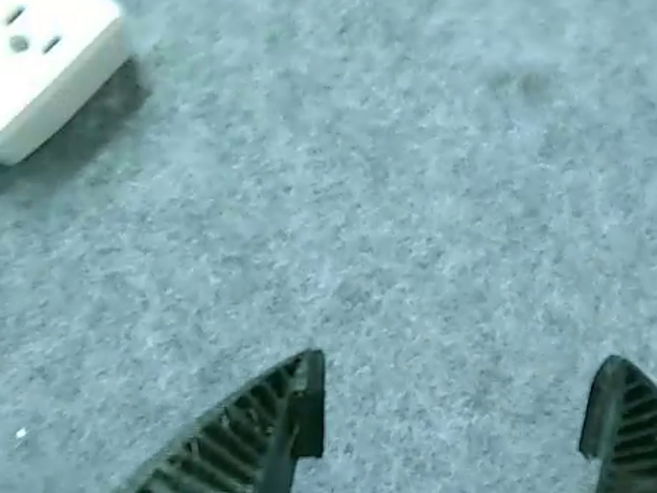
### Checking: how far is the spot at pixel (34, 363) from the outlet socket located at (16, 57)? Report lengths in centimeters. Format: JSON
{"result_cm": 7.6}

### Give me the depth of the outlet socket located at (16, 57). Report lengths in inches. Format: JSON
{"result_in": 6.6}

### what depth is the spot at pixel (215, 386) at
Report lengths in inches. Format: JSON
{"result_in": 7.0}

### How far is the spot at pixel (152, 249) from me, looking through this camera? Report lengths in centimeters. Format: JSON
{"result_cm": 18.3}

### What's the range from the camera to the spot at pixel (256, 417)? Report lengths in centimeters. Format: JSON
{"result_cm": 10.5}

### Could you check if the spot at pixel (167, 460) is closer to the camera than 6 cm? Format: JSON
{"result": false}

